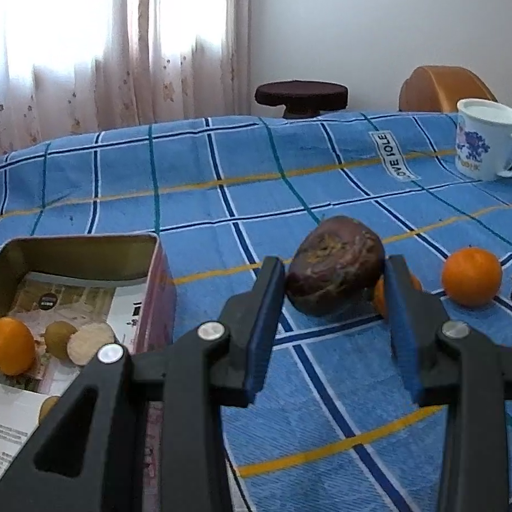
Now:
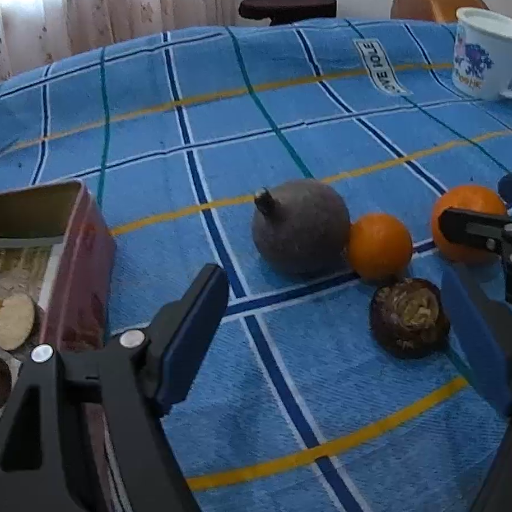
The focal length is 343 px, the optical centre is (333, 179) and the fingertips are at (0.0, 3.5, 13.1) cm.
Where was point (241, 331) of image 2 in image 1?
[290, 355]
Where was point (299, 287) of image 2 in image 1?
[334, 326]
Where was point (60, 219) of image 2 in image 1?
[127, 267]
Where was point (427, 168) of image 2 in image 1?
[434, 239]
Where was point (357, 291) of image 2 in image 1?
[380, 328]
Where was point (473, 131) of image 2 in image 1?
[472, 208]
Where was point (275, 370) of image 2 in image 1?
[319, 383]
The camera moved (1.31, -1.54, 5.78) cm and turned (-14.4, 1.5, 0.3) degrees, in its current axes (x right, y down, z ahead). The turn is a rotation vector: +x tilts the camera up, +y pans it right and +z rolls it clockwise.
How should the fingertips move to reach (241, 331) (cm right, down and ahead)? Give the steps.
Same point in image 1: (290, 355)
Lens distortion: too large to triangulate
Estimated depth ~ 14.7 cm
Right of the camera ~ -4.4 cm
Down from the camera ~ 7.2 cm
From the fingertips = (right, down, depth) - fingertips = (-4.4, 7.2, 14.7) - (0.0, 3.5, 13.1) = (-4.4, 3.7, 1.6) cm
Is that point where the fingertips would close? no
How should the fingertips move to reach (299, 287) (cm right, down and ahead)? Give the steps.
Same point in image 1: (334, 326)
Lens distortion: too large to triangulate
Estimated depth ~ 17.1 cm
Right of the camera ~ -1.8 cm
Down from the camera ~ 5.6 cm
From the fingertips = (right, down, depth) - fingertips = (-1.8, 5.6, 17.1) - (0.0, 3.5, 13.1) = (-1.8, 2.1, 4.0) cm
Is that point where the fingertips would close? no
